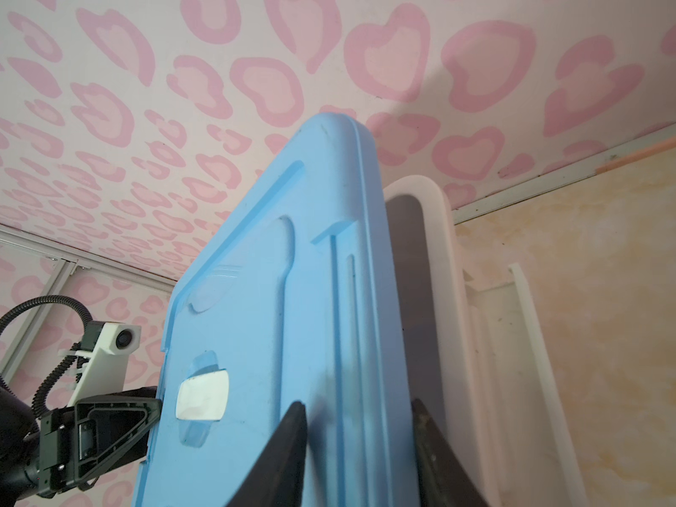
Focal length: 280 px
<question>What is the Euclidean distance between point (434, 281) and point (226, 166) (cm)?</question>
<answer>approximately 35 centimeters</answer>
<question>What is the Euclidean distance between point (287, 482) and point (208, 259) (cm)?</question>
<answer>approximately 22 centimeters</answer>
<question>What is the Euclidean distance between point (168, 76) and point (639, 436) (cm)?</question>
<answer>approximately 48 centimeters</answer>
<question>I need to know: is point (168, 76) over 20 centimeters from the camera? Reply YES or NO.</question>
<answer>YES</answer>
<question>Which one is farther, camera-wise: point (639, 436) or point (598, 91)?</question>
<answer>point (598, 91)</answer>
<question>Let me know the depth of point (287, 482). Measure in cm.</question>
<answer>approximately 7 centimeters</answer>
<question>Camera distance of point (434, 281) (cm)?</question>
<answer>approximately 14 centimeters</answer>
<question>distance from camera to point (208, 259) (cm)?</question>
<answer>approximately 25 centimeters</answer>
